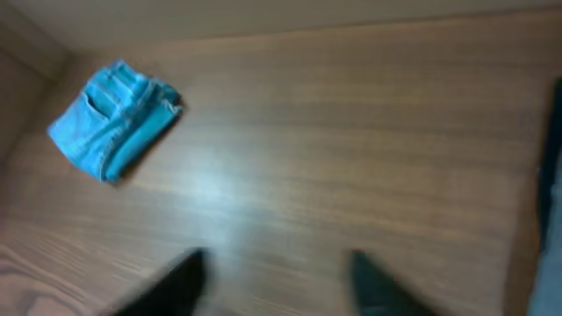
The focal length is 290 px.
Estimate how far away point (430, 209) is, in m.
0.384
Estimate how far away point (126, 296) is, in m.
0.471
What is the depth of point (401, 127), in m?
0.443
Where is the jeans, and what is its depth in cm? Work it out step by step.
Location: (111, 118)
Endpoints: (72, 162), (154, 78)
Size in pixels = √((154 - 72)² + (162 - 78)²) = 117 px
Actual size ≈ 23.4 cm
Distance = focal length × actual size / size in pixels = 290 × 23.4 / 117 = 58.0 cm
